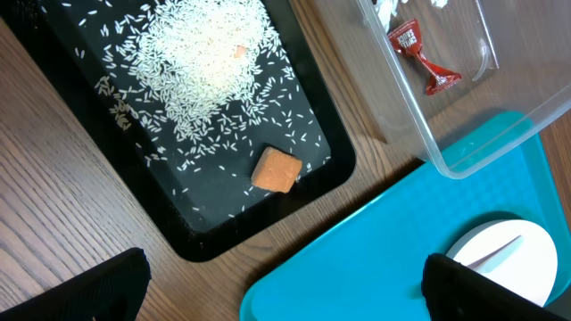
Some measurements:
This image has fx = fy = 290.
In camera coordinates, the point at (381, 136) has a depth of 31.8 cm.
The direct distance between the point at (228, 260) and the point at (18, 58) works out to 25.8 cm.
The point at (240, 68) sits 26.8 cm from the camera.
